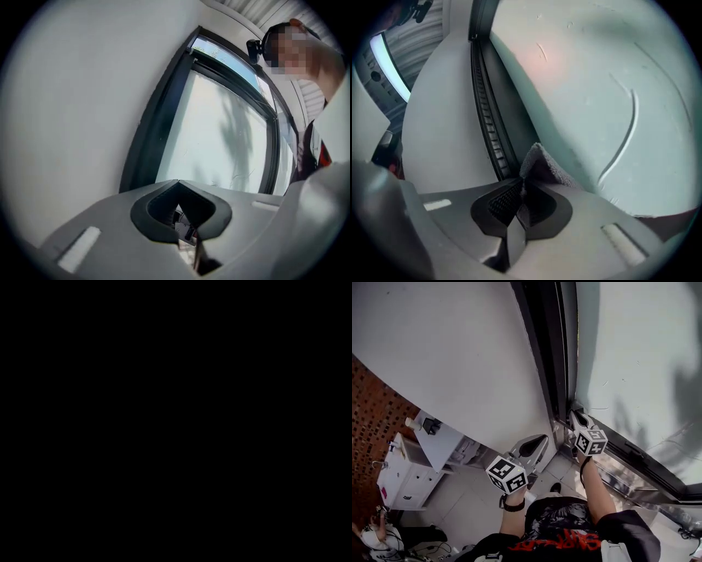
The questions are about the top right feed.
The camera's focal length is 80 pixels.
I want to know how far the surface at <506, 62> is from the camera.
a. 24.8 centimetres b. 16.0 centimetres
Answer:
b.
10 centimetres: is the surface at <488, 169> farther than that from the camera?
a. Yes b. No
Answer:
a.
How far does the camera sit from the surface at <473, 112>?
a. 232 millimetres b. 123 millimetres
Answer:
a.
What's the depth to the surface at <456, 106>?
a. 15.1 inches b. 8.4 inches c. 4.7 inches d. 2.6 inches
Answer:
b.
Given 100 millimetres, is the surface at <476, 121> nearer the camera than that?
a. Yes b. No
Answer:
b.
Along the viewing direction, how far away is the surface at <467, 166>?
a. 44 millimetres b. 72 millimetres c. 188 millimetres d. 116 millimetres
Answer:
c.
